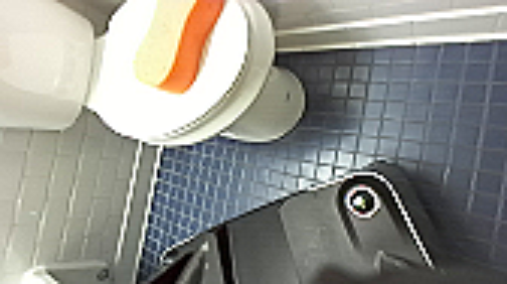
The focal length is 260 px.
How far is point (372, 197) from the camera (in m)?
0.474
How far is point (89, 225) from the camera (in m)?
1.026
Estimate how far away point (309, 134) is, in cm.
83.2
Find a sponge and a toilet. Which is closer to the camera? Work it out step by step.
Sponge: at (185, 19), depth ≈ 45.4 cm
Toilet: at (239, 104), depth ≈ 51.3 cm
Depths: 45.4 < 51.3
Closer: sponge
